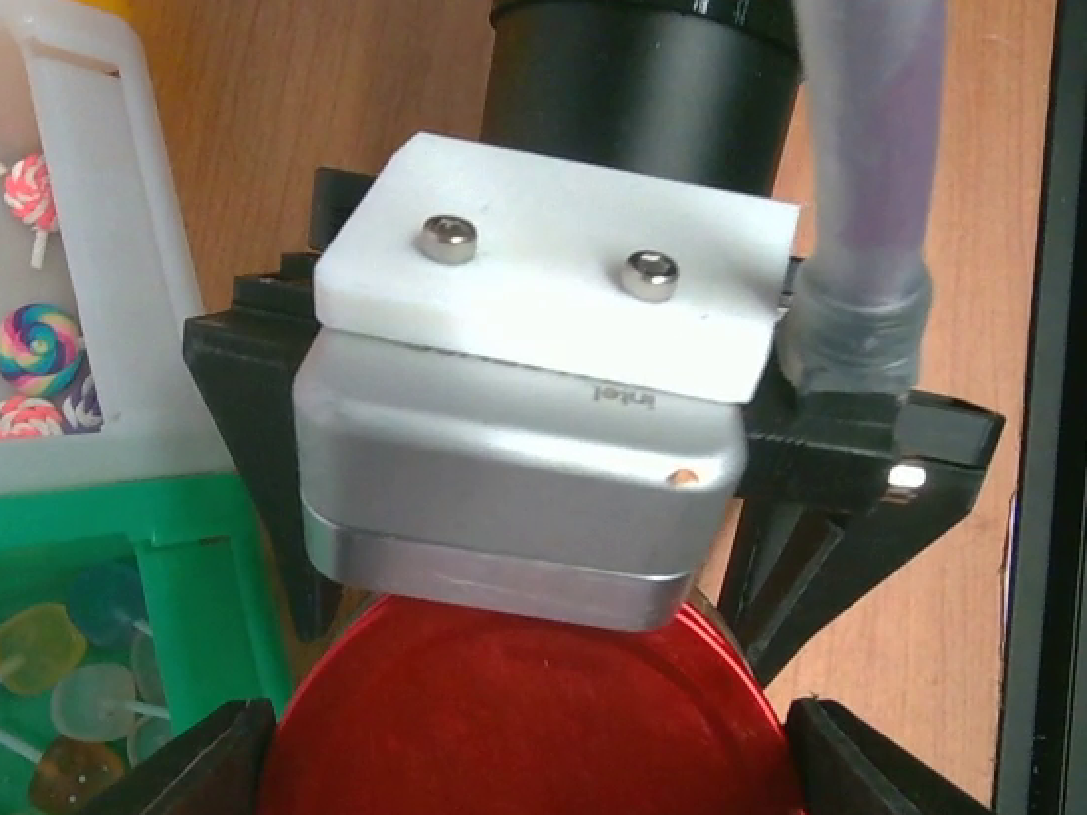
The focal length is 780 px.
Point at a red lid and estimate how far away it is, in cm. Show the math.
Location: (487, 776)
Endpoints: (267, 771), (793, 771)
Size in the image = 793 - 267 = 526 px
Real size ~ 5.7 cm
Depth = focal length * real size / size in the image = 780 * 5.7 / 526 = 8.5 cm
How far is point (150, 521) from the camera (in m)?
0.169
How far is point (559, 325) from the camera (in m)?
0.071
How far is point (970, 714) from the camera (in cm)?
20.9
